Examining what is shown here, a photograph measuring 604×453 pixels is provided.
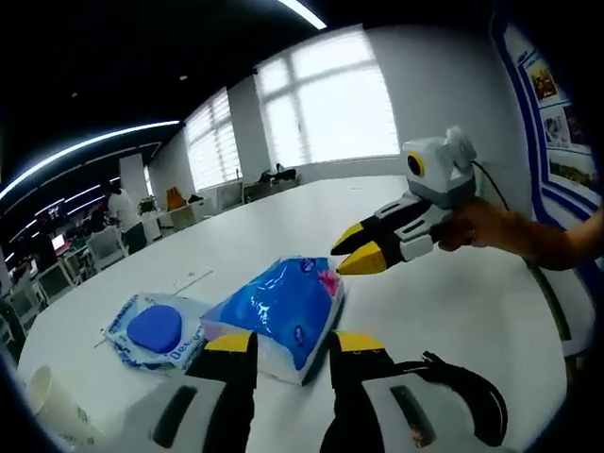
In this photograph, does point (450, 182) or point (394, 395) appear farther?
point (450, 182)

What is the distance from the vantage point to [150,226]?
2812 millimetres

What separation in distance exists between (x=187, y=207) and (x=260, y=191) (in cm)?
145.2

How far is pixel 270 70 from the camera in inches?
84.42

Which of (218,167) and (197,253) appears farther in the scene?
(218,167)

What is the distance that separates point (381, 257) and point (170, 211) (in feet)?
12.283

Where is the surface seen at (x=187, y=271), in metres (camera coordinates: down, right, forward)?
(0.072, -0.253, 0.398)

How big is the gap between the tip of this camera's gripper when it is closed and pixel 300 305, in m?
0.043

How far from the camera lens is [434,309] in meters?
0.178

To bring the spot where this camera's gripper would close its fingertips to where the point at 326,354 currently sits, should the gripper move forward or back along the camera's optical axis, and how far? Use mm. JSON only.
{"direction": "forward", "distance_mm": 41}

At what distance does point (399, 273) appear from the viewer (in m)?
0.260

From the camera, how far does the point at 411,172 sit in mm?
191

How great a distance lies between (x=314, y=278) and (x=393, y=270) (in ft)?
0.454

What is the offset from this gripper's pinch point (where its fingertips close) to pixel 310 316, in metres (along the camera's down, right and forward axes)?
(0.017, 0.013, 0.040)

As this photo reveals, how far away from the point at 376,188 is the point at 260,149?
2.414m

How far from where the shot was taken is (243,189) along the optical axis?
2.807m

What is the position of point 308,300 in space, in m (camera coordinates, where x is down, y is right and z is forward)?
(0.056, 0.008, 0.177)

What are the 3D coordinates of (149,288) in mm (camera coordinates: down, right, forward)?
(108, -330, 341)

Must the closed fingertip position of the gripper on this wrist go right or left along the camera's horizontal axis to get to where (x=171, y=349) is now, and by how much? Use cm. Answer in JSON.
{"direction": "left", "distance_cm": 14.5}

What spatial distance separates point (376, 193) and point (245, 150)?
2.853 m

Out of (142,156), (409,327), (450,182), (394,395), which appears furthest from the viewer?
(142,156)

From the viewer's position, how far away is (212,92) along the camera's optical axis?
296.2 cm

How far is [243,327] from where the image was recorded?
145mm

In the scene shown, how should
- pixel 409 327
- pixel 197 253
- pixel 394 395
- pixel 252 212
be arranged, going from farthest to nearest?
1. pixel 252 212
2. pixel 197 253
3. pixel 409 327
4. pixel 394 395

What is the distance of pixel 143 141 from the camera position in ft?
11.953

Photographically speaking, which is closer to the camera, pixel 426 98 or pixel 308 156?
pixel 426 98

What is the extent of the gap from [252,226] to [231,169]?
3.292m
